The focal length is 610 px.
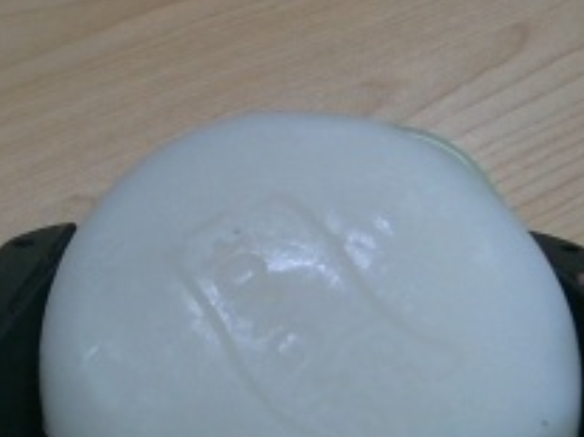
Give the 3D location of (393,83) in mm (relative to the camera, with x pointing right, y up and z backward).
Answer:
(28, 38, -175)

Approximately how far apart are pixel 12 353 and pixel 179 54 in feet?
0.391

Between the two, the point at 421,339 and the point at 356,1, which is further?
the point at 356,1

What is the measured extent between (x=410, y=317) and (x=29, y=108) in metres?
0.127

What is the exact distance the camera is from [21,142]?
0.153m

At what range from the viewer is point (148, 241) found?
2.91 inches

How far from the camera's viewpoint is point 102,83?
164 millimetres

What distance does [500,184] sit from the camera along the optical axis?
0.166 meters

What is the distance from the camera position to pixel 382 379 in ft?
0.223

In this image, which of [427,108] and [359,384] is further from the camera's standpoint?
[427,108]

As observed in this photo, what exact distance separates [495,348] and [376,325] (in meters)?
0.014

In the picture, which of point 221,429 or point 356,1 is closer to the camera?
point 221,429

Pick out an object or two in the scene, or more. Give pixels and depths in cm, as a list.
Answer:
- smooth white ball [311, 345]: 6.9 cm

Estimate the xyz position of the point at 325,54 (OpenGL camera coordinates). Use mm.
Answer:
(9, 46, -176)

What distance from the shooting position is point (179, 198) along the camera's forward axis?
0.251 ft

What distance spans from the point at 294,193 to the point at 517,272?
2.9cm

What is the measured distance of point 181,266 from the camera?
0.235 ft

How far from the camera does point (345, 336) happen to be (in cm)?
7.0
